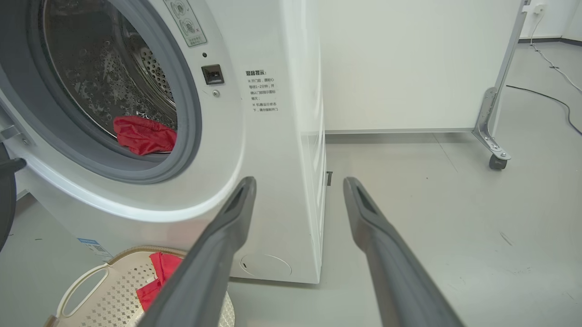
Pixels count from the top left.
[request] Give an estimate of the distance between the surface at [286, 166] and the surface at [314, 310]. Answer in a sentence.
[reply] From the surface at [286, 166] to the surface at [314, 310] it is 13.0 inches.
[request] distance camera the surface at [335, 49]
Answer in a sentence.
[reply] Looking through the camera, the surface at [335, 49] is about 27.8 inches away.
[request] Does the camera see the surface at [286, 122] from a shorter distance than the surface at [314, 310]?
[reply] Yes.
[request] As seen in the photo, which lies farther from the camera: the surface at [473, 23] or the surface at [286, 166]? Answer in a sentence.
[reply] Depth comparison of the surface at [473, 23] and the surface at [286, 166]: the farther is the surface at [473, 23].
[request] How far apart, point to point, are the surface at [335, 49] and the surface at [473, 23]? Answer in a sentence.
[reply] The vector from the surface at [335, 49] to the surface at [473, 23] has a length of 15.3 inches.
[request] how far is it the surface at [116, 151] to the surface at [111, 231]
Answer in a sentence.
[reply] The distance separating the surface at [116, 151] and the surface at [111, 231] is roughly 6.7 inches.
